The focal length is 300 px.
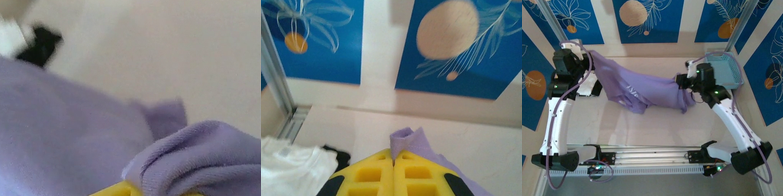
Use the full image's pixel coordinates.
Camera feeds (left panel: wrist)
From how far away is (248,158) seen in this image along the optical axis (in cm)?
9.0

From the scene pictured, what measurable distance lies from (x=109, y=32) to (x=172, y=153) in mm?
546

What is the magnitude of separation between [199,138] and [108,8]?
598 mm

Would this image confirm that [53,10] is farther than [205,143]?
Yes

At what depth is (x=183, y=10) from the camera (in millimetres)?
544

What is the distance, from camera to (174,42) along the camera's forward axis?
518mm

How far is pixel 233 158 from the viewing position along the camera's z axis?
0.088 m

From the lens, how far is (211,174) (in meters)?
0.081

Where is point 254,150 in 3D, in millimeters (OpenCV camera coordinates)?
(39, 16, 92)

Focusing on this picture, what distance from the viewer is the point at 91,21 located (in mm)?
650

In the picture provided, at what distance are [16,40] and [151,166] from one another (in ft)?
1.994

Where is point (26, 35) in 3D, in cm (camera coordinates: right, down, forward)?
(-21.5, -13.1, 63.0)

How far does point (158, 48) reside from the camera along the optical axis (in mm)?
528

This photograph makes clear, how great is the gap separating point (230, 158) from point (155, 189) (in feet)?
0.086

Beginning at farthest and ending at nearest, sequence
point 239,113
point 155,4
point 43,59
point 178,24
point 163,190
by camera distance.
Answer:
point 43,59 → point 155,4 → point 178,24 → point 239,113 → point 163,190

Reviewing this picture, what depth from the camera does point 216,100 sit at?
1.417 ft

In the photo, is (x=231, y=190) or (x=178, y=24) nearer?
(x=231, y=190)
